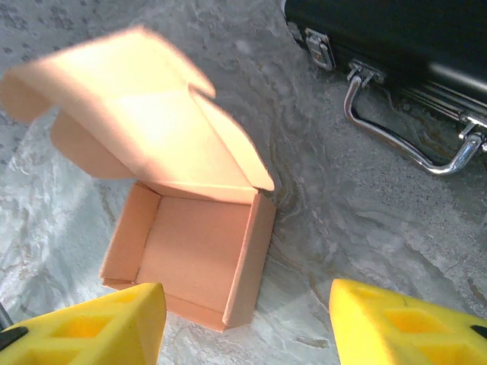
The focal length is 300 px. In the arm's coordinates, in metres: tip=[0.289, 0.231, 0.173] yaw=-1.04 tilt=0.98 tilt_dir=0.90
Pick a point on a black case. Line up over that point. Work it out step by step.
Black case: pixel (423, 49)
Going straight down, the gripper lands at: (347, 309)
Error right in the picture ~ 0.086 m
Error up in the picture ~ 0.147 m
Picture right, in the arm's axes = (cos(yaw), sin(yaw)) = (cos(-1.04), sin(-1.04)) = (0.506, -0.862)
Picture up, in the arm's axes = (-sin(yaw), cos(yaw)) = (0.862, 0.506)
Move = error right * picture right + error up * picture up = 0.086 * (0.506, -0.862) + 0.147 * (0.862, 0.506) = (0.170, 0.000) m
New position = tip + move = (0.289, 0.231) + (0.170, 0.000) = (0.459, 0.231) m
Length of the move = sqrt(0.170**2 + 0.000**2) = 0.170 m
Lined up already (within 0.02 m)? 0.170 >= 0.02, so no
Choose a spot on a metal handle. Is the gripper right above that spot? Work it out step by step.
Metal handle: pixel (474, 140)
Going straight down, the gripper lands at: (347, 309)
Error right in the picture ~ 0.101 m
Error up in the picture ~ 0.094 m
Picture right, in the arm's axes = (cos(yaw), sin(yaw)) = (cos(-1.04), sin(-1.04)) = (0.506, -0.862)
Picture up, in the arm's axes = (-sin(yaw), cos(yaw)) = (0.862, 0.506)
Move = error right * picture right + error up * picture up = 0.101 * (0.506, -0.862) + 0.094 * (0.862, 0.506) = (0.132, -0.039) m
New position = tip + move = (0.289, 0.231) + (0.132, -0.039) = (0.421, 0.192) m
Length of the move = sqrt(0.132**2 + (-0.039)**2) = 0.138 m
Lined up (within 0.02 m)? 0.138 >= 0.02, so no
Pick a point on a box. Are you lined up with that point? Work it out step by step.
Box: pixel (138, 117)
Going straight down, the gripper lands at: (347, 309)
Error right in the picture ~ -0.103 m
Error up in the picture ~ 0.129 m
Picture right, in the arm's axes = (cos(yaw), sin(yaw)) = (cos(-1.04), sin(-1.04)) = (0.506, -0.862)
Picture up, in the arm's axes = (-sin(yaw), cos(yaw)) = (0.862, 0.506)
Move = error right * picture right + error up * picture up = -0.103 * (0.506, -0.862) + 0.129 * (0.862, 0.506) = (0.059, 0.154) m
New position = tip + move = (0.289, 0.231) + (0.059, 0.154) = (0.348, 0.385) m
Length of the move = sqrt(0.059**2 + 0.154**2) = 0.165 m
Lined up (within 0.02 m)? 0.165 >= 0.02, so no
